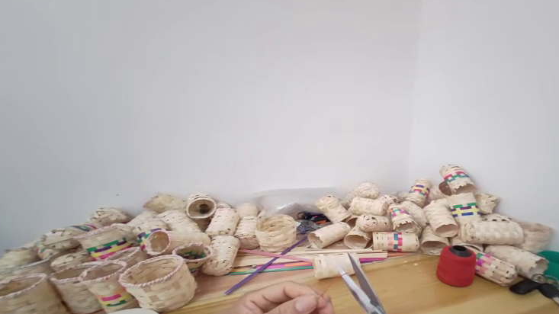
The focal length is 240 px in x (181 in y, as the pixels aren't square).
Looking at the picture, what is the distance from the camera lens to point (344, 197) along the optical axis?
809mm

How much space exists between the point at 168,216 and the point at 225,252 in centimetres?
20.9

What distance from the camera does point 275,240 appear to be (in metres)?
0.557

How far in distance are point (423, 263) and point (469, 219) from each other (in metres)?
0.177

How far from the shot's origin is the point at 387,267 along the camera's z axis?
449mm

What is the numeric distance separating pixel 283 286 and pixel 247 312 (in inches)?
1.49

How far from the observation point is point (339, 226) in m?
0.604

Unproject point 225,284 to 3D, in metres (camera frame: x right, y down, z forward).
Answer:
(-0.118, 0.358, 0.492)

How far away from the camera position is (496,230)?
0.381m

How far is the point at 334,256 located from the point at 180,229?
1.287 feet

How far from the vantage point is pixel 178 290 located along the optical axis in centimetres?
42.3

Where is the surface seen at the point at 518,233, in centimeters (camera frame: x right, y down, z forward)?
(48.5, 19.7, 36.6)

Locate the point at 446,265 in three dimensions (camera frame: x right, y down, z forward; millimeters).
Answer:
(317, 272, 361)

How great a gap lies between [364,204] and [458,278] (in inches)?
12.93

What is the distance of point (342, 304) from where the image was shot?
35.5 centimetres

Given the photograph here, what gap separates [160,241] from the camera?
0.548 m

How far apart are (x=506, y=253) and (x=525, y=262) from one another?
0.039 metres

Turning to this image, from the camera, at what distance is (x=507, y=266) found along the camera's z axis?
31.9 cm
